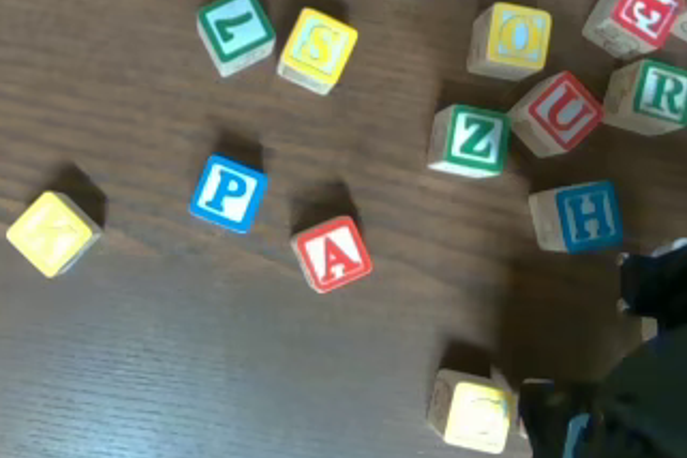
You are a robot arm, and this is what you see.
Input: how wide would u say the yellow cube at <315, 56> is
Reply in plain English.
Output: The breadth of the yellow cube at <315, 56> is about 1.1 in.
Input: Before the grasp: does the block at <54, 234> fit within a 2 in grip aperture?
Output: Yes
